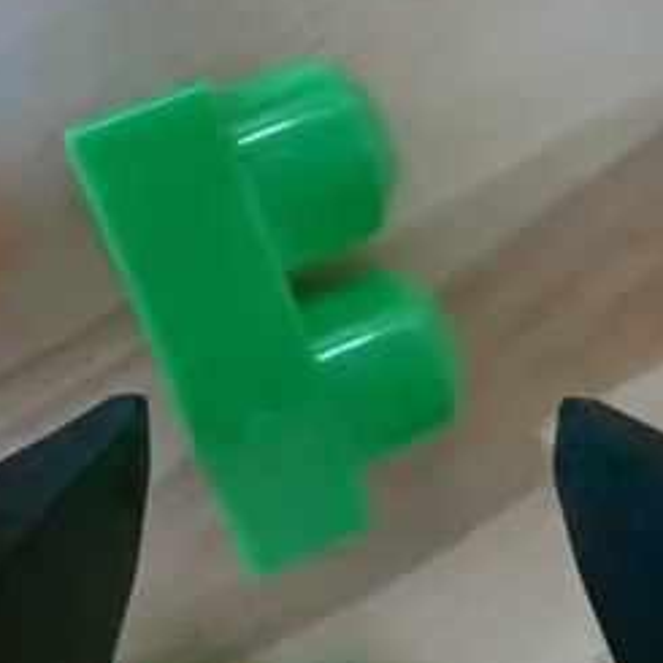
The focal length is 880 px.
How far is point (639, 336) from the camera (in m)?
0.147
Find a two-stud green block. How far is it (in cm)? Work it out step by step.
Position in the image: (236, 174)
Endpoints: (202, 84), (364, 468)
Size in the image = √((364 - 202)² + (468 - 84)²) = 417 px
True size ≈ 5.6 cm
Distance from the camera = focal length · true size / size in the image = 880 · 5.6 / 417 = 11.8 cm
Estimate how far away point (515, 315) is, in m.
0.144
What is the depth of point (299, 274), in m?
0.136
